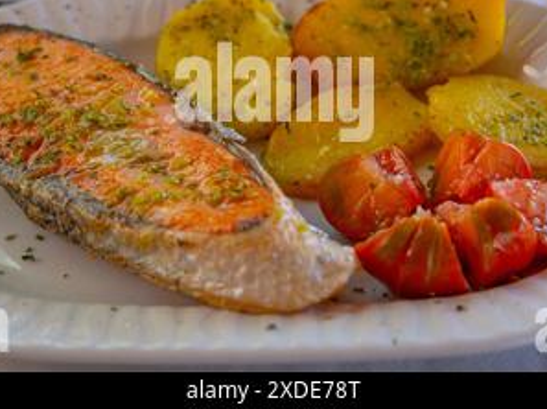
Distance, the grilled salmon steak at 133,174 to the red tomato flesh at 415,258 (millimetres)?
91 mm.
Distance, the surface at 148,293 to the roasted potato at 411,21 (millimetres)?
154 mm.
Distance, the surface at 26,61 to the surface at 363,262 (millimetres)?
156 mm.
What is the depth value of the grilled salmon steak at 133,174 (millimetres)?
532 mm.
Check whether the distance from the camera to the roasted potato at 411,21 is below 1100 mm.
Yes.
